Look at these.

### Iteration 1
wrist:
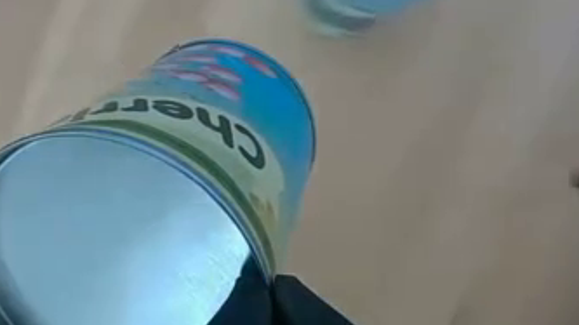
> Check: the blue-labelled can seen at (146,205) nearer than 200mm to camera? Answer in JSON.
{"value": true}
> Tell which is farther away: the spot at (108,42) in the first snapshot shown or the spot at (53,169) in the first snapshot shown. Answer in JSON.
{"value": "spot at (108,42) in the first snapshot shown"}
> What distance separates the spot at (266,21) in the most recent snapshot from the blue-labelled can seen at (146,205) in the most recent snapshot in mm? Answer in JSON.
{"value_mm": 290}

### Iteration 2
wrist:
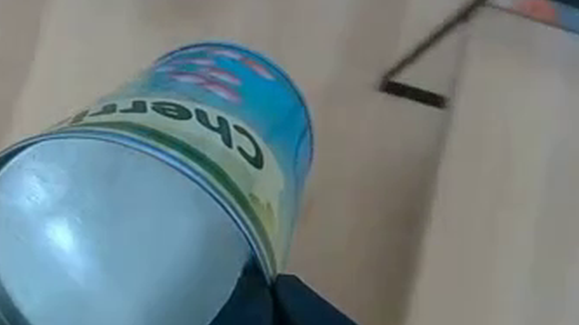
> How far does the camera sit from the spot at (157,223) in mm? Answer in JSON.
{"value_mm": 115}
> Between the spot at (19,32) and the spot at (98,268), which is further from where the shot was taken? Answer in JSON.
{"value": "spot at (19,32)"}
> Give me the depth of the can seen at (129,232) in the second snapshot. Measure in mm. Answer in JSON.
{"value_mm": 116}
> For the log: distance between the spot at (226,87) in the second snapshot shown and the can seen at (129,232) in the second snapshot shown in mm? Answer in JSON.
{"value_mm": 40}
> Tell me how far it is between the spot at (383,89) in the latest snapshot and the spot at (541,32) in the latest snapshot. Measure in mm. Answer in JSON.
{"value_mm": 152}
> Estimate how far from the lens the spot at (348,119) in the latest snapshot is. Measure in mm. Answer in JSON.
{"value_mm": 478}
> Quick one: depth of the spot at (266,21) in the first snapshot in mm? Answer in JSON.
{"value_mm": 384}
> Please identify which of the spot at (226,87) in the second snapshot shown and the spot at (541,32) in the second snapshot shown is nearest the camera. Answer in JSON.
{"value": "spot at (226,87) in the second snapshot shown"}
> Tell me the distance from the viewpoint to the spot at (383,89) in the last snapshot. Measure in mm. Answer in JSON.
{"value_mm": 490}
